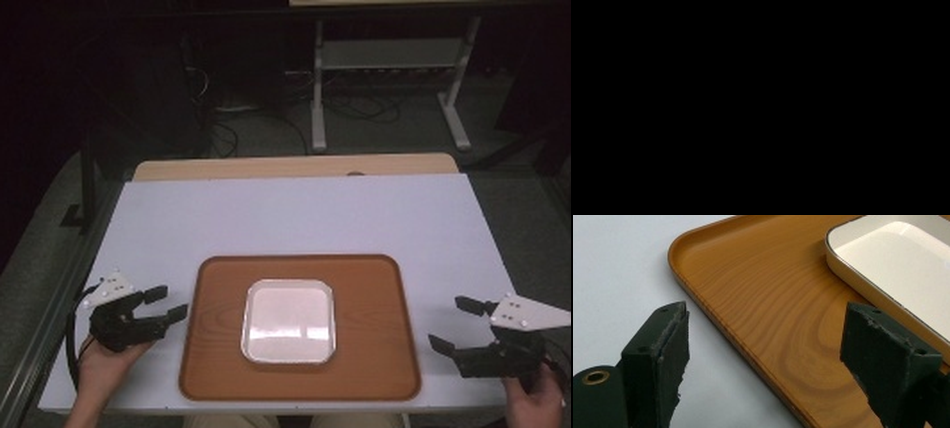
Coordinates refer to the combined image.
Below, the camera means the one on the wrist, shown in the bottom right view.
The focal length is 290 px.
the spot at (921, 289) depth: 240mm
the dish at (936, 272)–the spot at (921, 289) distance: 34mm
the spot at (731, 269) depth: 214mm
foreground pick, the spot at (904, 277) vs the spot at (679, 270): the spot at (679, 270)
